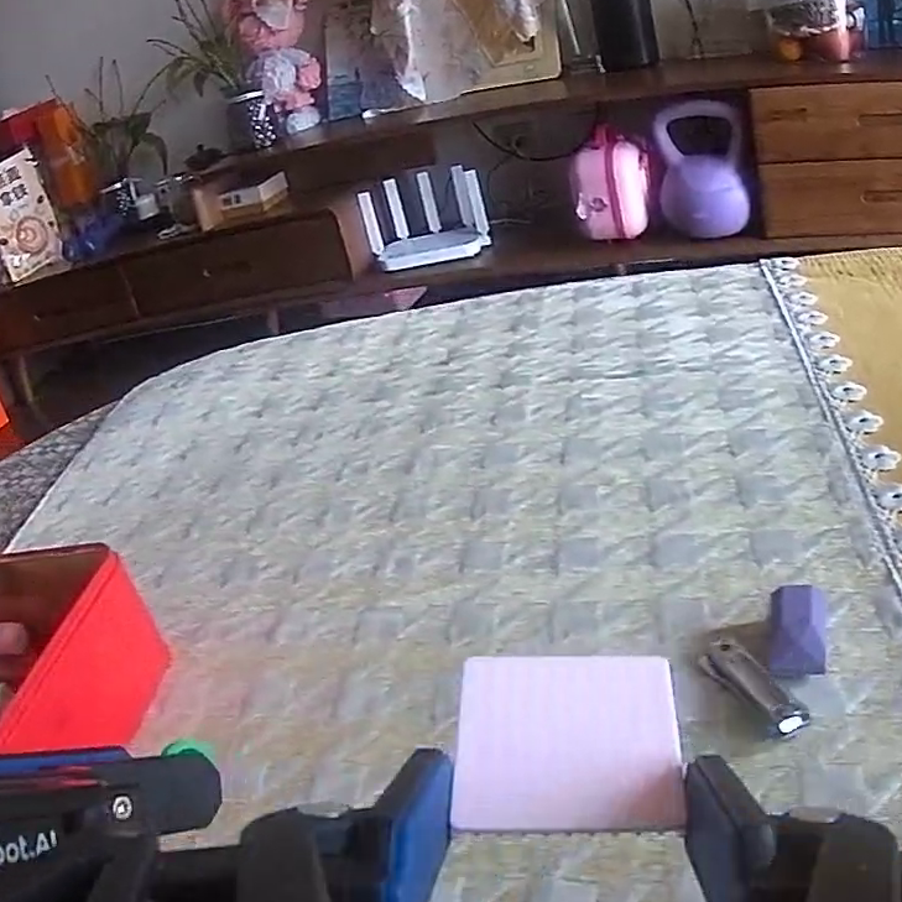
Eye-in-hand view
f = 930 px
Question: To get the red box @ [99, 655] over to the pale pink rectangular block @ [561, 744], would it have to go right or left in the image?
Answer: right

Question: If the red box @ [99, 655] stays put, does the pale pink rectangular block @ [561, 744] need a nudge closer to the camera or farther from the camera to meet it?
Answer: farther

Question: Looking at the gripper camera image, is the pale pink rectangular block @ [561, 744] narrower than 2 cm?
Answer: No.

